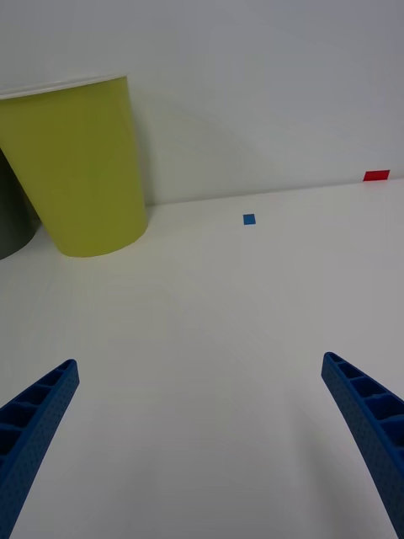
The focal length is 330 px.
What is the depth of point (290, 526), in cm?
19.9
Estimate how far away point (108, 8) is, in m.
0.47
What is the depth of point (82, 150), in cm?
41.0
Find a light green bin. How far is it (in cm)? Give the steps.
Pixel: (79, 169)
Edges: (59, 89), (88, 256)
Span in pixels = sqrt((88 - 59)**2 + (256 - 89)**2) = 169 px
Real span ~ 22.9 cm
Distance = focal length * real span / span in pixels = 330 * 22.9 / 169 = 44.7 cm
